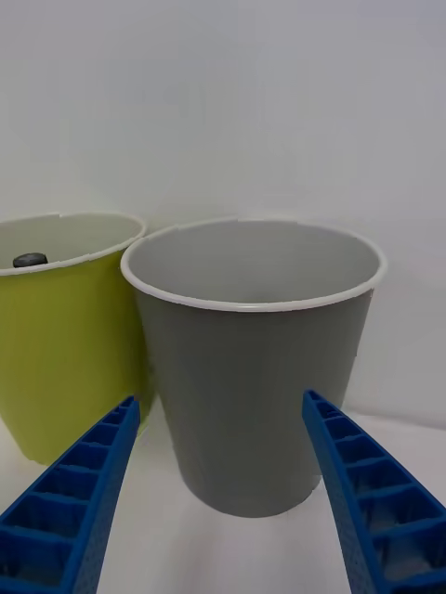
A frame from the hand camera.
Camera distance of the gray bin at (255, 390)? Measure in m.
About 0.248 m.

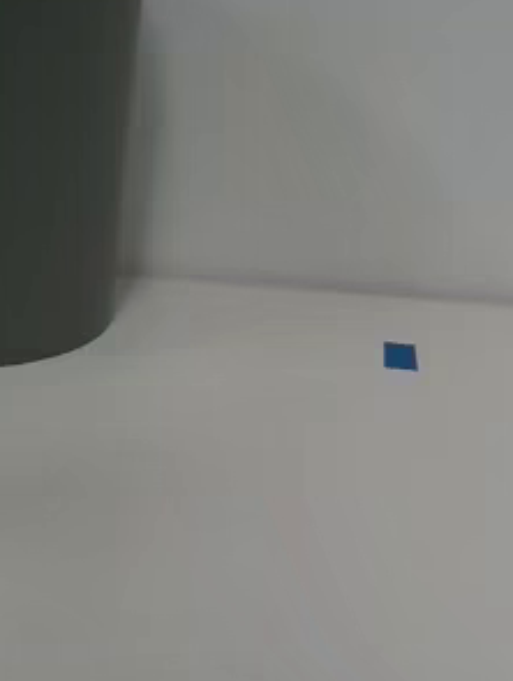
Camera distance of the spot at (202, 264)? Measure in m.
About 0.647 m.

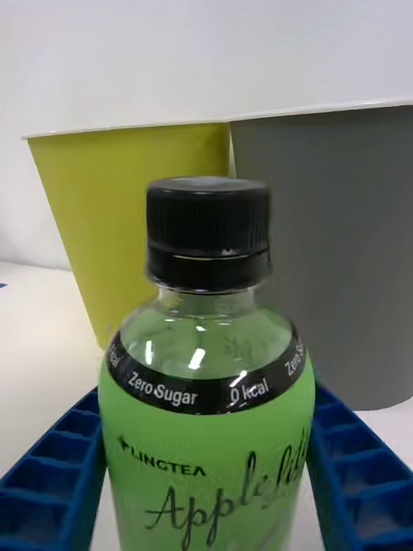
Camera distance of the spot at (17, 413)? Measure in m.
About 0.303 m.

